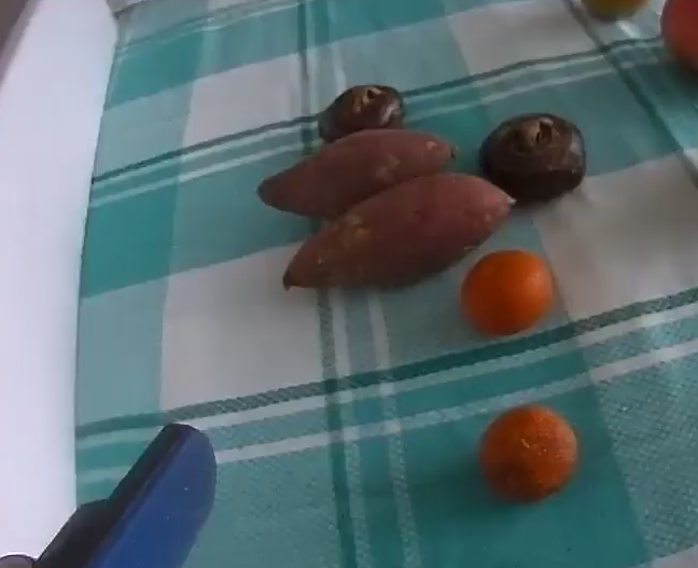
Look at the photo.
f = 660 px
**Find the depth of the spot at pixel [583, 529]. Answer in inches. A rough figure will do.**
8 inches.

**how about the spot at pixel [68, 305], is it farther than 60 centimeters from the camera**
No.

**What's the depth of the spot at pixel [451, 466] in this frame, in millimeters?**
231 millimeters.

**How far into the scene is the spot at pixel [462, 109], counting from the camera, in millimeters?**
347 millimeters.

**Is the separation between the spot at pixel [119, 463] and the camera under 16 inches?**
Yes.

